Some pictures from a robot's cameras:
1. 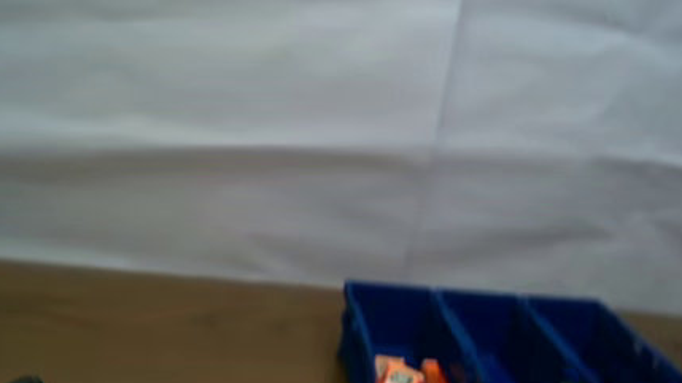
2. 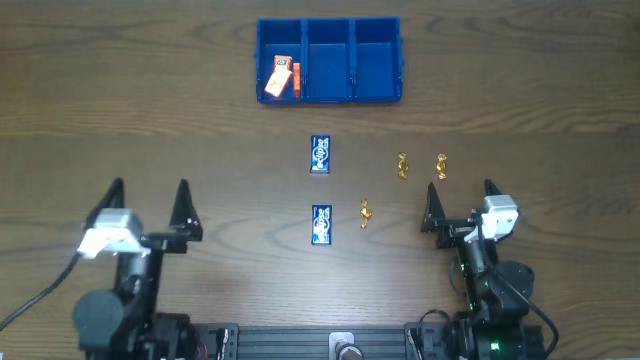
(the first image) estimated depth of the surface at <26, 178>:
23.2 inches
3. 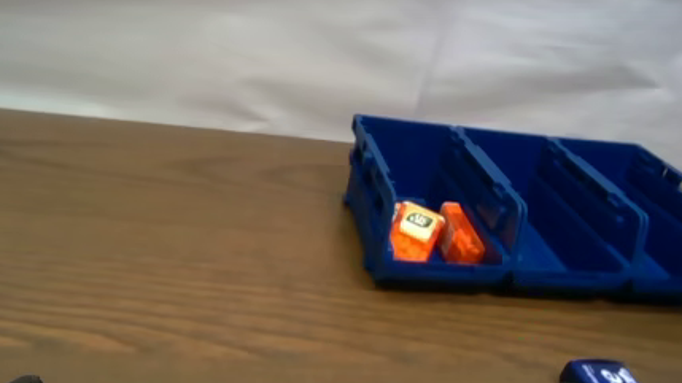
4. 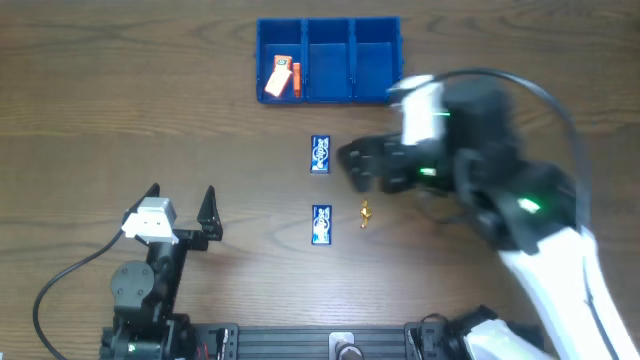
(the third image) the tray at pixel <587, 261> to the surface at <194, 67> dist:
16.8 inches
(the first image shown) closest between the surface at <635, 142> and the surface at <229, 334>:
The surface at <229, 334>
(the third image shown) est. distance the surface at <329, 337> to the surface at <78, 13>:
16.7 inches
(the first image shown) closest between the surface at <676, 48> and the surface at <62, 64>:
The surface at <62, 64>
